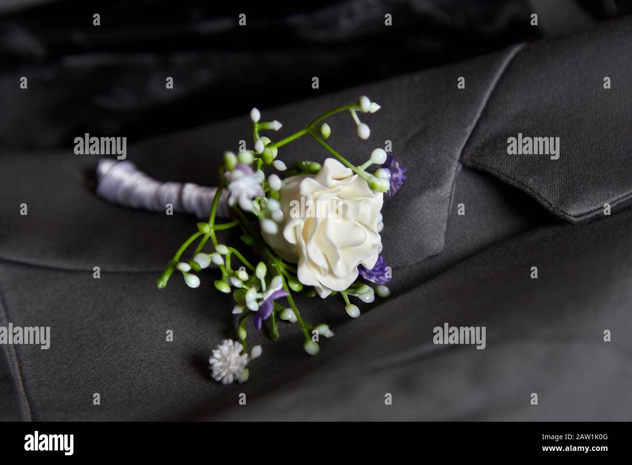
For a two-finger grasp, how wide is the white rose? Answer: 0.040 m
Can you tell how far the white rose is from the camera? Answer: 0.221 m
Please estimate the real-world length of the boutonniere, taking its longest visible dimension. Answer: 0.093 m
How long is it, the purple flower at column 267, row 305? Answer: 0.013 m
